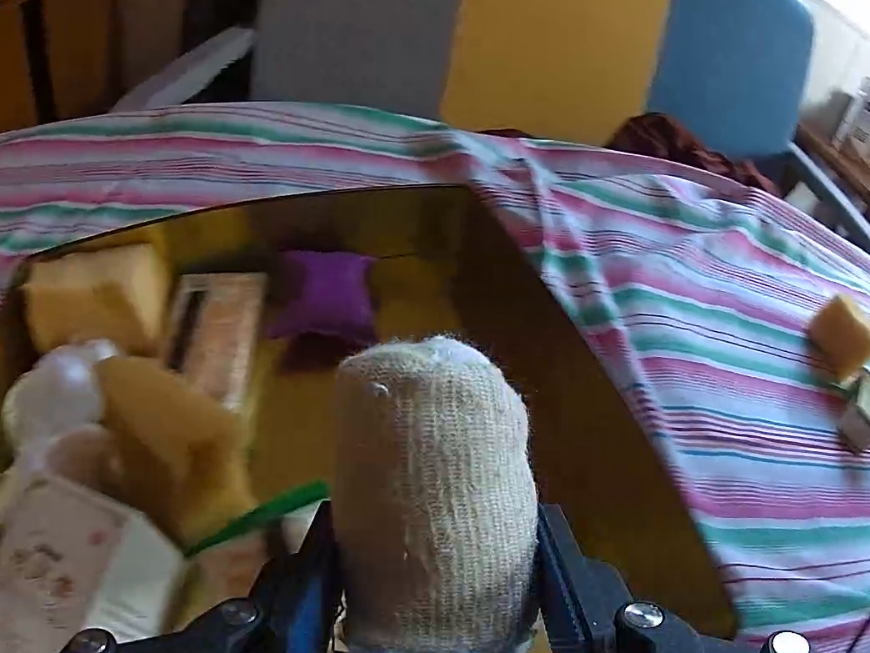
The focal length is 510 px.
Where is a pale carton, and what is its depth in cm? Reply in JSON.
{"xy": [50, 580], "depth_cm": 11.7}
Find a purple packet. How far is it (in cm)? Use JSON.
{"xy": [325, 297], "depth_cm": 25.2}
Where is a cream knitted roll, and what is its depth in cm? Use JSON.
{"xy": [433, 505], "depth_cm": 9.1}
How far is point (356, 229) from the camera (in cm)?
29.2
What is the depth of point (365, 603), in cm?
9.3
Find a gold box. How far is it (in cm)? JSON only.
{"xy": [617, 439], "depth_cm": 20.4}
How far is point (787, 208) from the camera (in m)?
0.472
